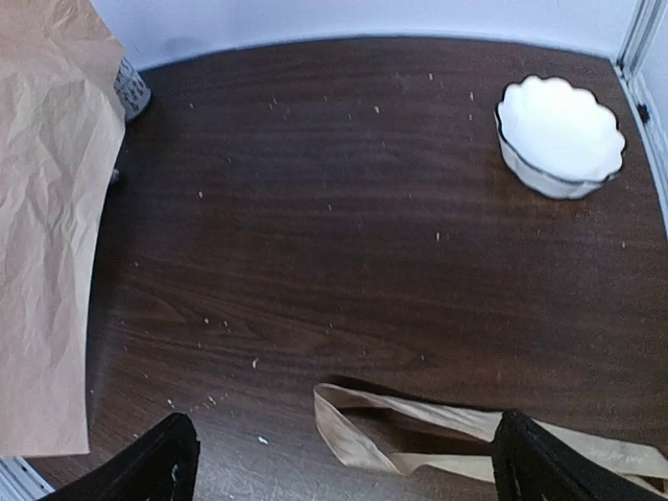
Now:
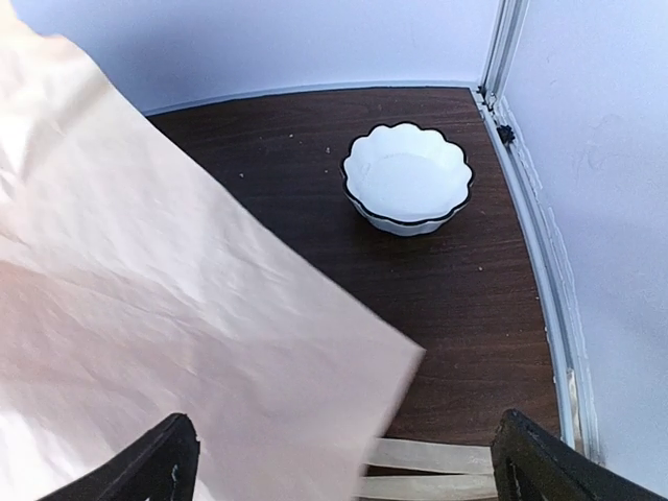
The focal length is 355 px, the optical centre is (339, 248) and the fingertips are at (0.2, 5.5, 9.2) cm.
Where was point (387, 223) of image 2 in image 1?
[540, 178]
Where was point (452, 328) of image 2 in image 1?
[593, 302]
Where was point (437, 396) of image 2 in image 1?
[572, 374]
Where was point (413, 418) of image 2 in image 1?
[551, 396]
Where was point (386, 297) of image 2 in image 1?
[531, 259]
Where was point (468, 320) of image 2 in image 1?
[608, 297]
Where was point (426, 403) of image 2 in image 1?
[560, 381]
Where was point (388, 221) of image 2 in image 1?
[542, 176]
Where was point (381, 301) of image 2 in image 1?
[526, 261]
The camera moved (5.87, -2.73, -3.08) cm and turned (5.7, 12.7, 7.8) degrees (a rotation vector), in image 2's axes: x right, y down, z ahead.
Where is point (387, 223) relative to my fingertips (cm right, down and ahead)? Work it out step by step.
Same point in image 1: (540, 178)
Lens distortion: too large to triangulate
Estimated depth ~ 34.0 cm
Right of the camera = (x - centre x) * depth / focal length = (387 - 339) * 34.0 / 355 = 4.6 cm
Down from the camera = (y - centre y) * depth / focal length = (223 - 248) * 34.0 / 355 = -2.4 cm
Offset = (right, down, depth) - fingertips = (4.6, -2.4, 34.0) - (0.2, 5.5, 9.2) = (4.4, -7.9, 24.8) cm
Is that point where the fingertips would close? no
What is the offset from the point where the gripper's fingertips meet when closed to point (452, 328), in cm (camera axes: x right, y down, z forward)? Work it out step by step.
Same point in image 1: (593, 302)
Lens distortion: too large to triangulate
Estimated depth ~ 31.8 cm
Right of the camera ~ 10.7 cm
Down from the camera ~ 7.5 cm
Offset = (right, down, depth) - fingertips = (10.7, 7.5, 31.8) - (0.2, 5.5, 9.2) = (10.5, 2.0, 22.6) cm
Is that point where the fingertips would close? no
